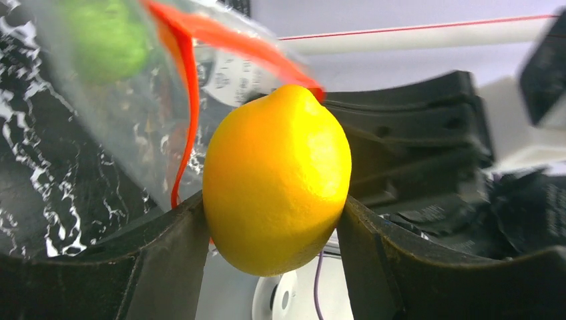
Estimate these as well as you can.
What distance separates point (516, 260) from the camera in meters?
0.040 meters
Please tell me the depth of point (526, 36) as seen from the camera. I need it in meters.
0.286 meters
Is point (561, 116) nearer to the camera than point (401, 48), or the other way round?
Point (561, 116)
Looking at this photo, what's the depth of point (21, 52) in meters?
0.269 meters
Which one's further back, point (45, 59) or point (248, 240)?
Point (45, 59)
